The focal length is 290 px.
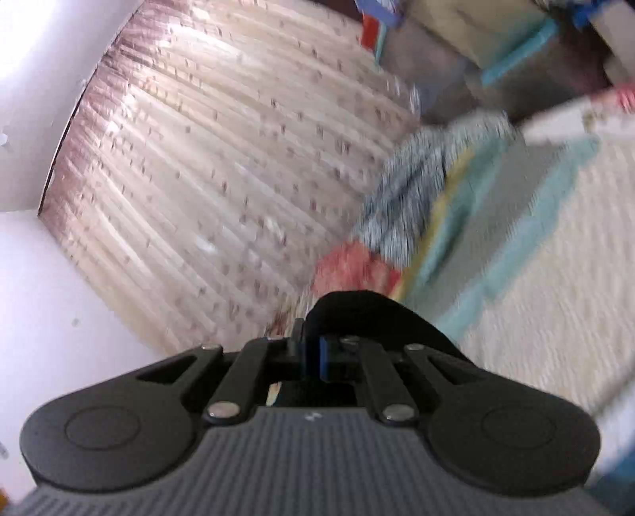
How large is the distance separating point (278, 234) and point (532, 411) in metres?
1.43

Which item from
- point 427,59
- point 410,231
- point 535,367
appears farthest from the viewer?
point 427,59

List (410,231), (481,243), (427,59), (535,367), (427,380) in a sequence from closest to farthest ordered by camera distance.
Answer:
(427,380), (535,367), (481,243), (410,231), (427,59)

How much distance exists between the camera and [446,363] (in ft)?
0.25

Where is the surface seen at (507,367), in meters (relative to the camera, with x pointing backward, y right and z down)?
(-0.292, 0.235, 0.137)

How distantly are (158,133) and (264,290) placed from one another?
3.503 feet

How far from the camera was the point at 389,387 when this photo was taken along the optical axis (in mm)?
66

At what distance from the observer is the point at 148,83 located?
1.37 metres

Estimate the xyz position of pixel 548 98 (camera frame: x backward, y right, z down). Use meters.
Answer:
(-0.473, 0.563, -0.380)

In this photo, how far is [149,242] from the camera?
1.53 meters

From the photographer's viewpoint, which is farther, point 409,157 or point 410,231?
point 409,157

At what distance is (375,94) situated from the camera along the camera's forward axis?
49.63 inches

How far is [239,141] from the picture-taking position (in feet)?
4.54

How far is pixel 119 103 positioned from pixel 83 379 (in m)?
1.67

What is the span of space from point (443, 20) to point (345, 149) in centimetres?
87.0

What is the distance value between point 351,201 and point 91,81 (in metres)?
2.04

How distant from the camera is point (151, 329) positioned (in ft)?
5.34

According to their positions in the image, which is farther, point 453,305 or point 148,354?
point 148,354

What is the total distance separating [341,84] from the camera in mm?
1277

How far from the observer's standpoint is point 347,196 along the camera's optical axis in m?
1.39

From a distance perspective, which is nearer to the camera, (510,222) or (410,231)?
(510,222)

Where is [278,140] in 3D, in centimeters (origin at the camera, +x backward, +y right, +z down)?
(-136.6, -17.5, -55.8)

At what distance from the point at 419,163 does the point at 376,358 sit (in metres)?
0.84
